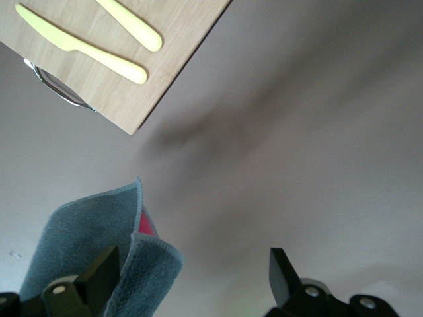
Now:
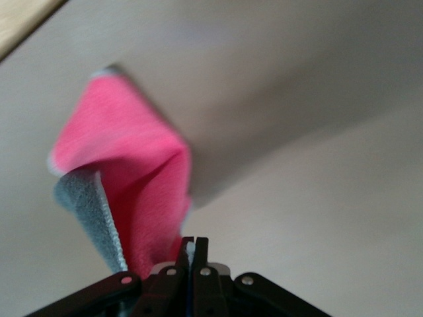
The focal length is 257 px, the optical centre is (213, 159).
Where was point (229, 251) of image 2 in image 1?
[320, 208]
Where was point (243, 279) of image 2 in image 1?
on the gripper
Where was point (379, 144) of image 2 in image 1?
out of view
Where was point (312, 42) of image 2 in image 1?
[342, 33]
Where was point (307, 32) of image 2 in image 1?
[337, 29]
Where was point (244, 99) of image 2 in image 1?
[304, 84]
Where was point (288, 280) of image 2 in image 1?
[381, 230]
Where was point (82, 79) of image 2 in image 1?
[201, 99]
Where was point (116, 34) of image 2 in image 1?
[218, 67]
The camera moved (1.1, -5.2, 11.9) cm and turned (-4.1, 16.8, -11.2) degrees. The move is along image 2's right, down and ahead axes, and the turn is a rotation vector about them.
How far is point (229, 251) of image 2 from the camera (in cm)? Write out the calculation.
Same point in image 1: (320, 208)
Lens distortion: small
Corrected for the turn = (320, 208) rotated by (4.1, -16.8, 11.2) degrees = (230, 198)
Parallax in y = 198 − 251 = -53 px
Pixels from centre = 198 − 159 = 39 px
Depth = (focal length × move down − pixels from centre × move ahead) ÷ parallax = (257 × (-5.2) − 39 × 11.9) ÷ (-53) = (-1336.4 − 464.1) ÷ (-53) = -1800.5 ÷ (-53) = 34.0 cm
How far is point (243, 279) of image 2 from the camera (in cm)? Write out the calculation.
Same point in image 1: it moves with the camera, so can't triangulate
Depth by eye ≈ 11.1 cm
